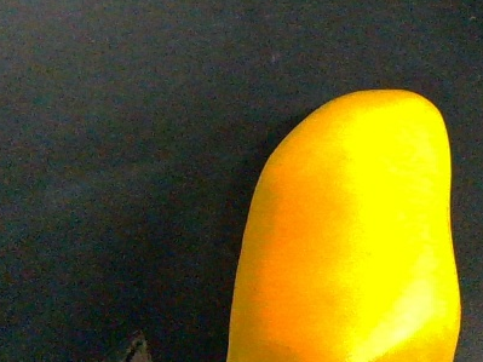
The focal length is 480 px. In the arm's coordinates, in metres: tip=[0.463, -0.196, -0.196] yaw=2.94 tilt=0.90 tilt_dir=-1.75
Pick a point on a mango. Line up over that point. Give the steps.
Mango: at (344, 309)
Spot straight below the gripper: (334, 347)
Gap right in the picture ≈ 0.002 m
Gap up in the picture ≈ 0.009 m
Picture right, in the arm's axes = (cos(yaw), sin(yaw)) = (cos(2.94), sin(2.94)) = (-0.980, 0.200)
Picture up, in the arm's axes = (-sin(yaw), cos(yaw)) = (-0.200, -0.980)
Move = gap right × picture right + gap up × picture up = 0.002 × (-0.980, 0.200) + 0.009 × (-0.200, -0.980) = (-0.004, -0.008) m
New position = tip + move = (0.463, -0.196) + (-0.004, -0.008) = (0.459, -0.204) m
Length of the move = √((-0.004)² + (-0.008)²) = 0.009 m
Lined up already (within 0.02 m)? 0.009 < 0.02, so yes
